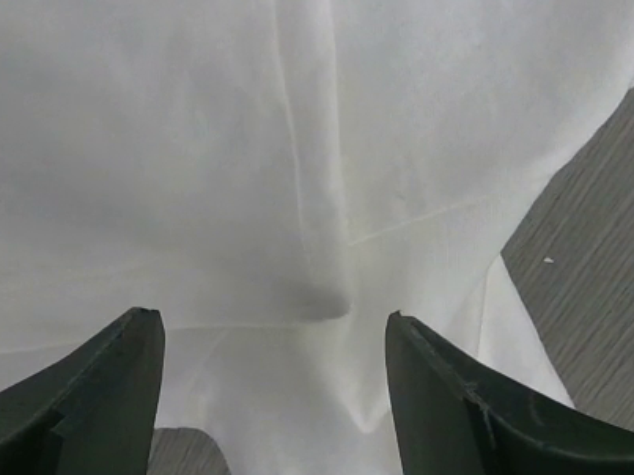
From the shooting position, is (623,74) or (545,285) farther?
(545,285)

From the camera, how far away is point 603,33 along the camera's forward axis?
0.149 metres

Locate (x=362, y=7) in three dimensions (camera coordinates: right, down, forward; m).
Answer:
(0.012, -0.060, 0.162)

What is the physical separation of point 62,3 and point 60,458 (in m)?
0.116

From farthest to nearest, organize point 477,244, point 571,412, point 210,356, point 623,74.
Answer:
point 210,356 → point 477,244 → point 623,74 → point 571,412

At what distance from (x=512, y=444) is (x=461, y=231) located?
10.1 centimetres

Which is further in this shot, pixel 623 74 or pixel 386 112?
pixel 386 112

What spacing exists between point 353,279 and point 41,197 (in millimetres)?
90

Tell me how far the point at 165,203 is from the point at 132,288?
0.097ft

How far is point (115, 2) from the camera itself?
0.151m

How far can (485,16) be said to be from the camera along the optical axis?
0.165 metres

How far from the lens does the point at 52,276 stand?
0.178m

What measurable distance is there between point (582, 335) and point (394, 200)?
98 mm

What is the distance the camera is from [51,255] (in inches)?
6.91

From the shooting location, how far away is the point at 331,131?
0.172 metres

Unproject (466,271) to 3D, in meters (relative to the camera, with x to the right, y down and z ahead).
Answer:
(0.041, 0.009, 0.171)

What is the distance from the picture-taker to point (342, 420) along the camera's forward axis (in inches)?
6.94

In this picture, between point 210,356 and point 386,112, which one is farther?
point 210,356

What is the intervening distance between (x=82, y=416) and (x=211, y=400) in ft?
0.371

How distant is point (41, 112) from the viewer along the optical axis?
15.9cm

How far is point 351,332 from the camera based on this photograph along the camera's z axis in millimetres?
175

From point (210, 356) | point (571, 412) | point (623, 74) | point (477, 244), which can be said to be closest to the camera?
point (571, 412)

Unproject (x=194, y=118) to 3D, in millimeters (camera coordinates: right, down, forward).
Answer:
(-33, -32, 166)
